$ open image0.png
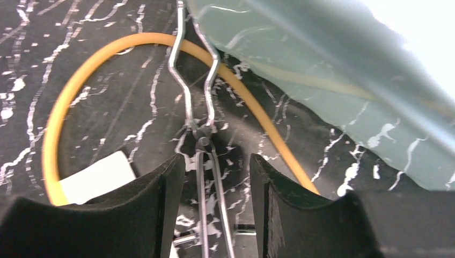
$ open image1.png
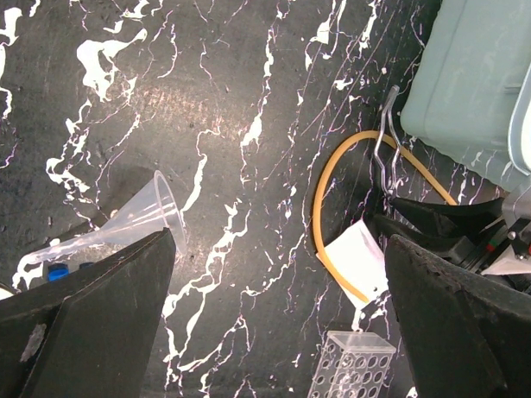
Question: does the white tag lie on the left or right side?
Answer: Right

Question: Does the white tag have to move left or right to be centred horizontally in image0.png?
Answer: Right

